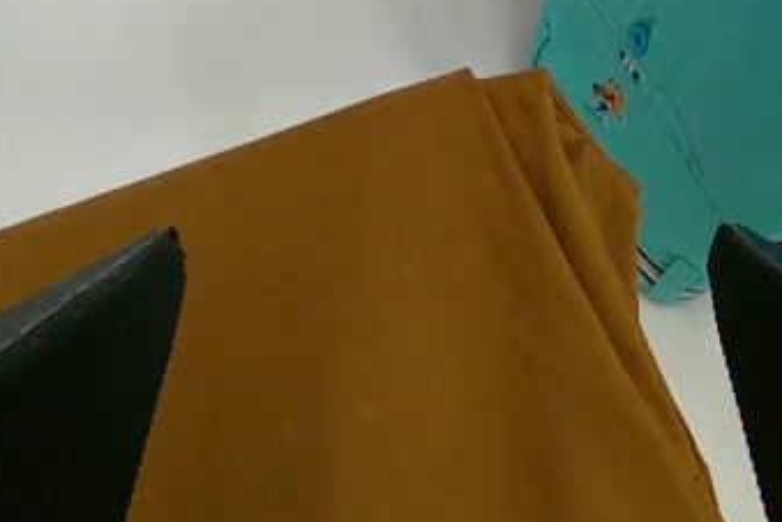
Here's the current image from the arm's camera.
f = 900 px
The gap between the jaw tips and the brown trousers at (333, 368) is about 0.149 m.
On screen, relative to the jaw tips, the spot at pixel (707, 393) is lower.
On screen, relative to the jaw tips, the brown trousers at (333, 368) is lower.
